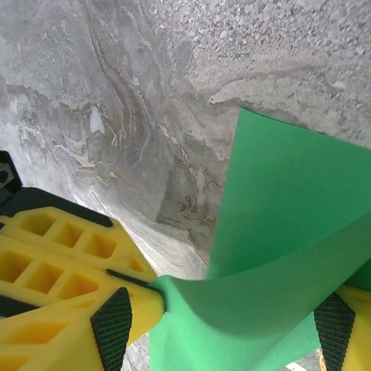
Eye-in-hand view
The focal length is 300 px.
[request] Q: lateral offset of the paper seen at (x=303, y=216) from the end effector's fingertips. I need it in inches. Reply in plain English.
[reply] Estimate: 1.0 in to the right.
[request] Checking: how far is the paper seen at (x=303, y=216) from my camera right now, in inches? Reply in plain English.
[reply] Close to 3.7 in.
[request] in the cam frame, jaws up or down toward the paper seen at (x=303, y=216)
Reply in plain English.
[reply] Needs to go up.
